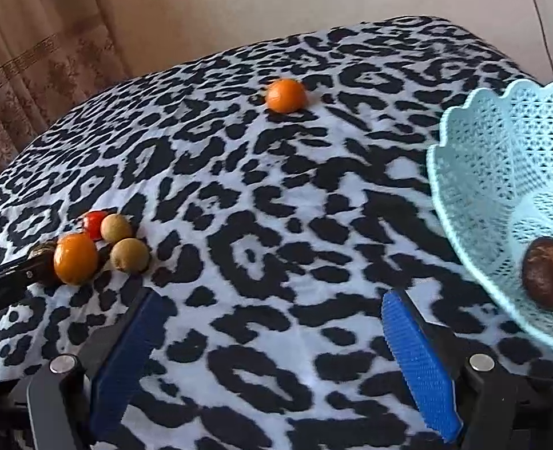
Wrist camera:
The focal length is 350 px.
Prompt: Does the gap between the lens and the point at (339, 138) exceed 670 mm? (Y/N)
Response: N

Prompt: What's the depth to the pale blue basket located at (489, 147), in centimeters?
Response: The depth is 20.2 cm.

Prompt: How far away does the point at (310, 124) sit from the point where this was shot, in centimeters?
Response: 31.8 cm.

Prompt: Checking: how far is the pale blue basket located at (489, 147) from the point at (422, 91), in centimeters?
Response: 13.4 cm

